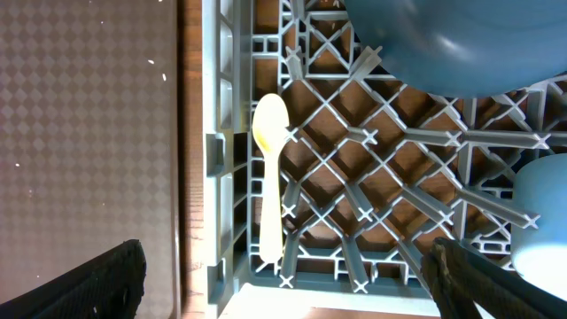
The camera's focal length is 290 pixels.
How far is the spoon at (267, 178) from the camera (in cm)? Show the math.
Real span ≈ 15.7 cm
Endpoints: (263, 260), (272, 94)
Span in pixels = √((272 − 263)² + (260 − 94)²) = 166 px
Distance = focal length × real span / span in pixels = 290 × 15.7 / 166 = 27.4 cm
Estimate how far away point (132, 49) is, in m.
0.291
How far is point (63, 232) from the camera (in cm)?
32.3
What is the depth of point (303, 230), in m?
0.280
